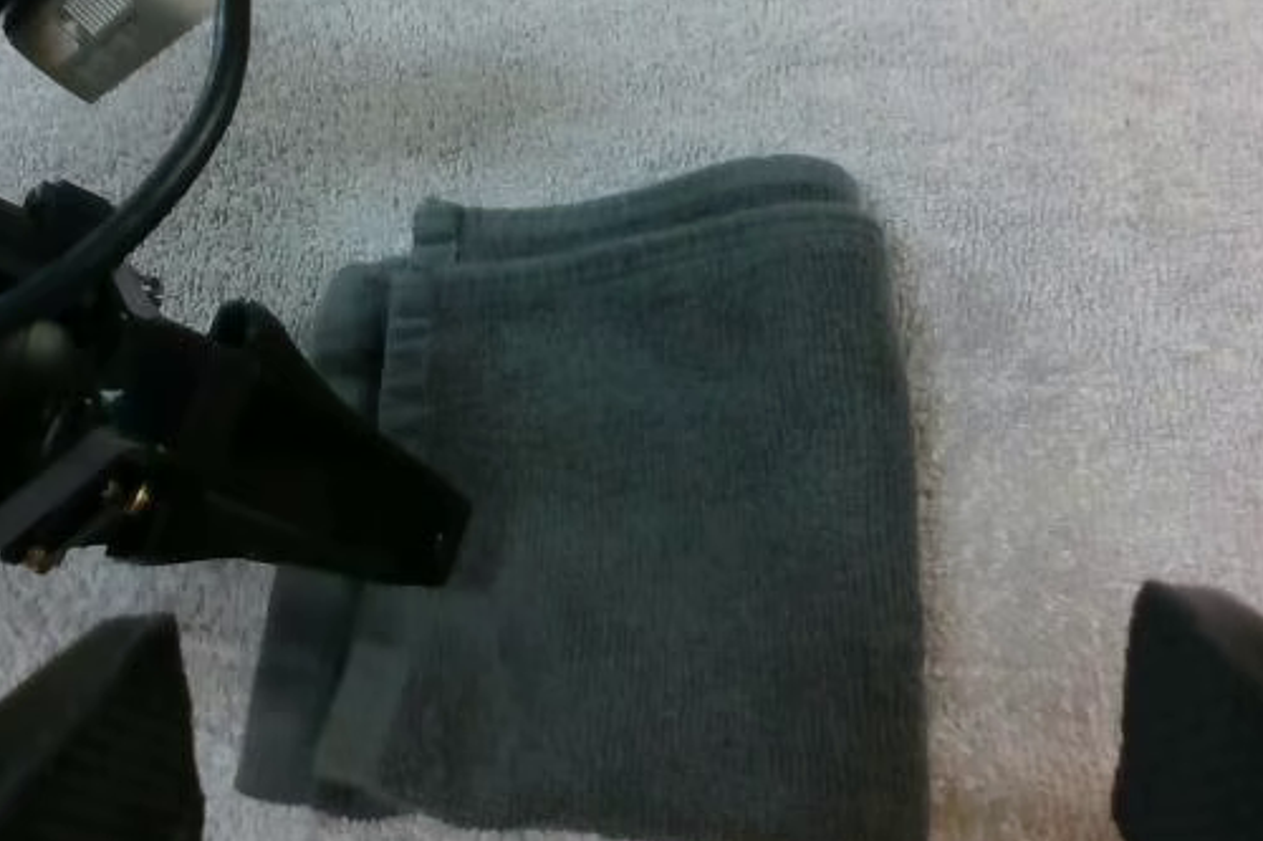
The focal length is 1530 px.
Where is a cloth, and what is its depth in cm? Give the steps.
Location: (670, 640)
Endpoints: (581, 827), (650, 189)
Span in pixels = √((650 − 581)² + (827 − 189)²) = 642 px
Physical span ≈ 16.0 cm
Depth = focal length × physical span / span in pixels = 1530 × 16.0 / 642 = 38.1 cm
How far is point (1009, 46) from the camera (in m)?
0.390
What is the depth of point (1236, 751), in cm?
9.2
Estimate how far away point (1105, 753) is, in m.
0.324
